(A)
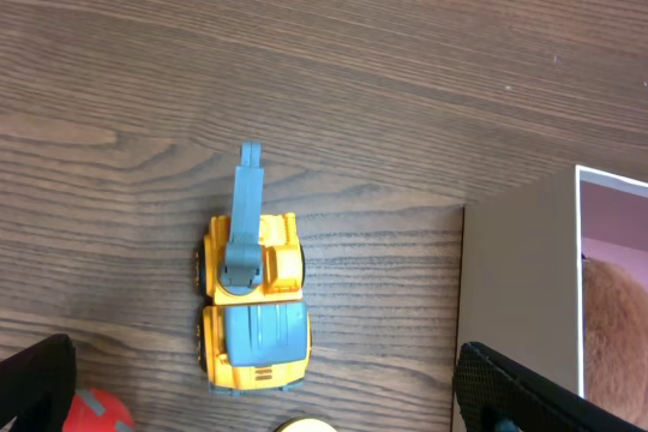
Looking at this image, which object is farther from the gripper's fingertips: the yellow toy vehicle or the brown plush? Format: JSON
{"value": "brown plush"}
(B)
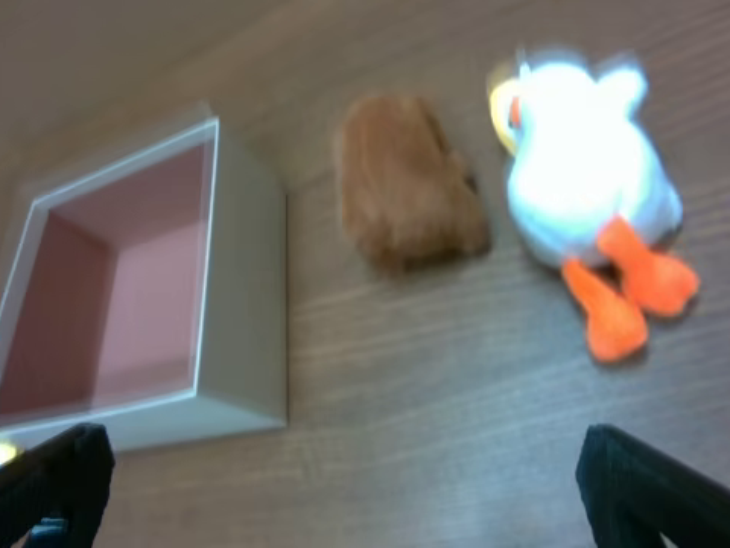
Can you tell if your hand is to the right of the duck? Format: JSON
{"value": false}
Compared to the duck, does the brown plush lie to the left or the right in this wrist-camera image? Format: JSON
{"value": "left"}
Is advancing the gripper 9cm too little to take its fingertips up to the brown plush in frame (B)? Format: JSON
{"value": true}
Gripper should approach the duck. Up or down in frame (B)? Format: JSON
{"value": "up"}
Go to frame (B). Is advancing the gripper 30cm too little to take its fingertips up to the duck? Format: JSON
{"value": false}
